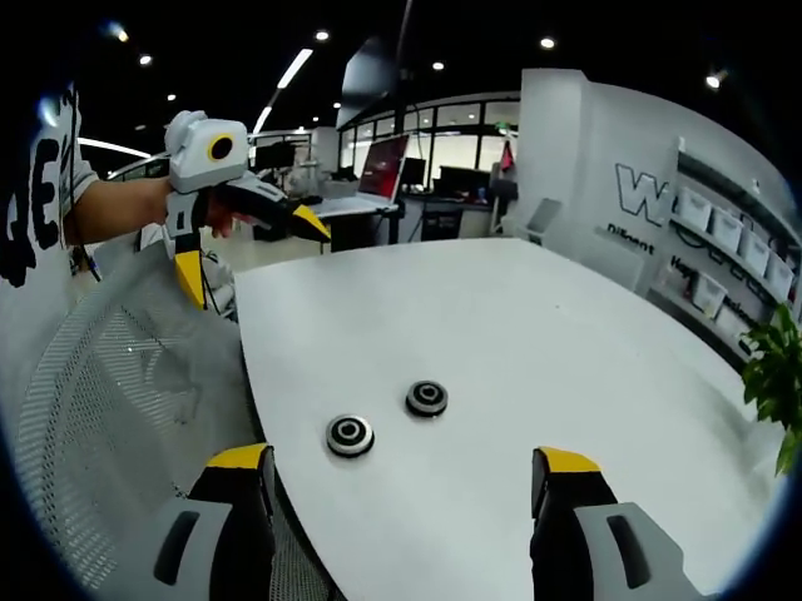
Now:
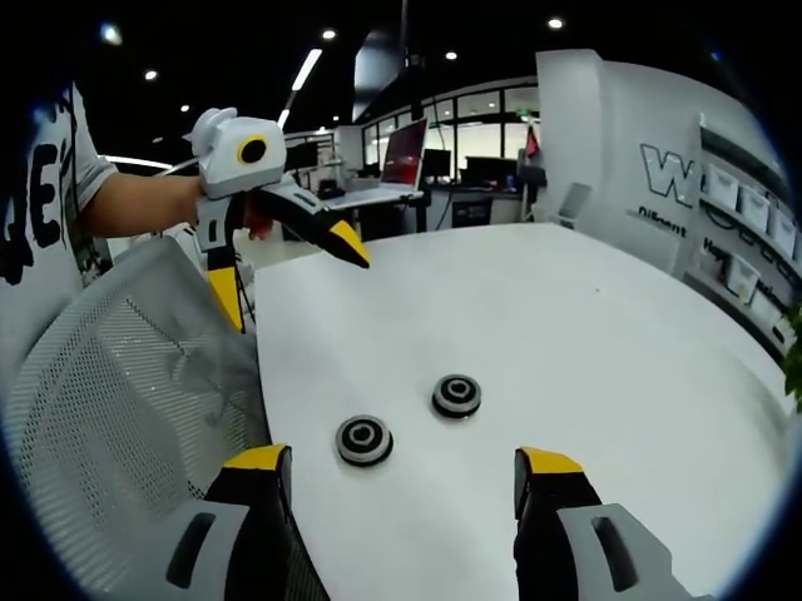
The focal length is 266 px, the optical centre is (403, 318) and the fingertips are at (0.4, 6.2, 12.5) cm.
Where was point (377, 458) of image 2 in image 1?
[361, 451]
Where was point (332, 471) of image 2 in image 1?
[322, 461]
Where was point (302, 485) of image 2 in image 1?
[296, 475]
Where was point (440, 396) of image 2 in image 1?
[413, 398]
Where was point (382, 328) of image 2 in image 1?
[358, 336]
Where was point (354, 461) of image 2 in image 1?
[341, 452]
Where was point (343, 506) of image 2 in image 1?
[334, 492]
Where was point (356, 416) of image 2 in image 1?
[342, 414]
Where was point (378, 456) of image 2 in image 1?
[362, 449]
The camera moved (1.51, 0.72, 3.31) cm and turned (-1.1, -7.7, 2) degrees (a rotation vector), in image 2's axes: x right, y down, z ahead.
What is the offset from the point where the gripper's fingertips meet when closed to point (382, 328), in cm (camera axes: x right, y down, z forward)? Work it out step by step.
Match in image 1: (358, 336)
Lens distortion: too large to triangulate
Depth by eye ≈ 33.6 cm
Right of the camera = (x − centre x) × depth / focal length = (382 − 403) × 33.6 / 266 = -2.7 cm
Down from the camera = (y − centre y) × depth / focal length = (328 − 318) × 33.6 / 266 = 1.3 cm
Offset = (right, down, depth) − fingertips = (-2.7, 1.3, 33.6) − (0.4, 6.2, 12.5) = (-3.1, -4.9, 21.1) cm
Between the fingers? no
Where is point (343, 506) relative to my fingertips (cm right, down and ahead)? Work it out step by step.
Match in image 1: (334, 492)
Lens distortion: large, but it has little effect on this depth
Corrected for the turn = (334, 492) rotated by (1.1, 7.7, -2) degrees = (377, 482)
Shift in x = 377 − 343 = 34 px
Pixels from centre = 377 − 403 = -26 px
Depth = (focal length × move right − pixels from centre × move ahead) / shift = (266 × 1.51 − (-26) × 3.31) / 34 = (401.66 − (-86.06)) / 34 = 487.72 / 34 = 14.3 cm
Right of the camera ≈ -4.0 cm
Down from the camera ≈ 12.6 cm
Offset = (right, down, depth) − fingertips = (-4.0, 12.6, 14.3) − (0.4, 6.2, 12.5) = (-4.4, 6.4, 1.8) cm
Between the fingers? no
